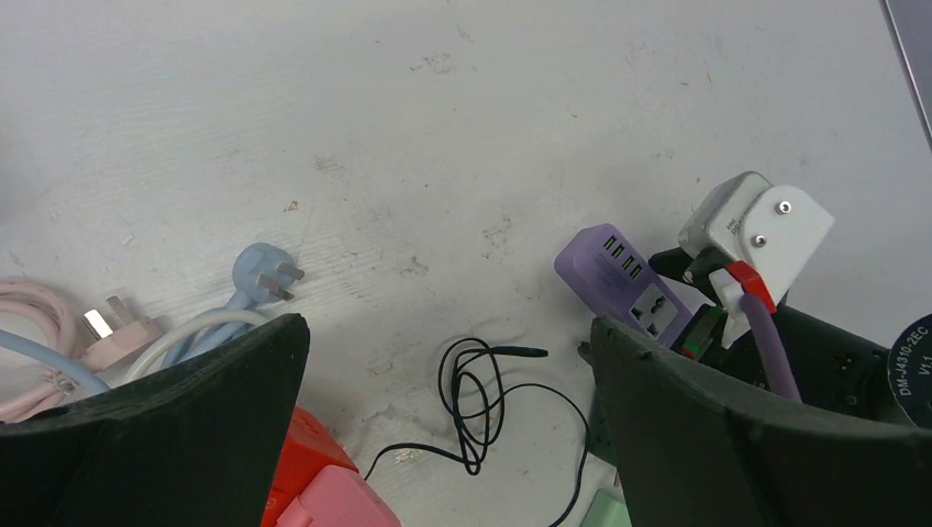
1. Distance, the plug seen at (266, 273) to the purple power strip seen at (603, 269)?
23.9 cm
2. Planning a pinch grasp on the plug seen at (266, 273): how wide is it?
3.6 cm
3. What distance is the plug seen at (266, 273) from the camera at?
30.0 cm
